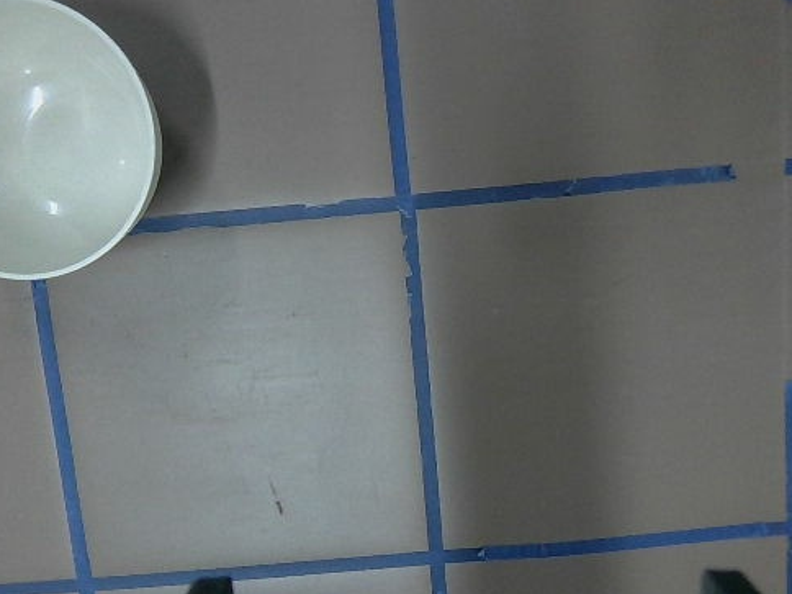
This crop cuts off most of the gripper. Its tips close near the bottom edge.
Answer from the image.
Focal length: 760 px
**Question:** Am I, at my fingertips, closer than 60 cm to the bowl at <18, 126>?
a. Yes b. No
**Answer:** a. Yes

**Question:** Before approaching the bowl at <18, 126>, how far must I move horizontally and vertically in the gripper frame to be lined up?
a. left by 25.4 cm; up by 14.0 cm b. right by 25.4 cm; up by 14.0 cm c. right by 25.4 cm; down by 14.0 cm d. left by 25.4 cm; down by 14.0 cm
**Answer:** a. left by 25.4 cm; up by 14.0 cm

